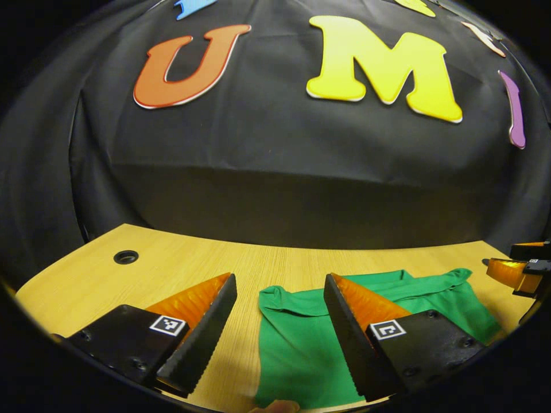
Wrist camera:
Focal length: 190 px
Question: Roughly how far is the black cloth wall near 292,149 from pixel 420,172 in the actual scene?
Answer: about 23 cm

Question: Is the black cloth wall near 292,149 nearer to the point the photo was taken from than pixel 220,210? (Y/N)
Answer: Y

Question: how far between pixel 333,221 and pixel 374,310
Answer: about 24 cm

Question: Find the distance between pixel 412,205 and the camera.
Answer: about 27 cm

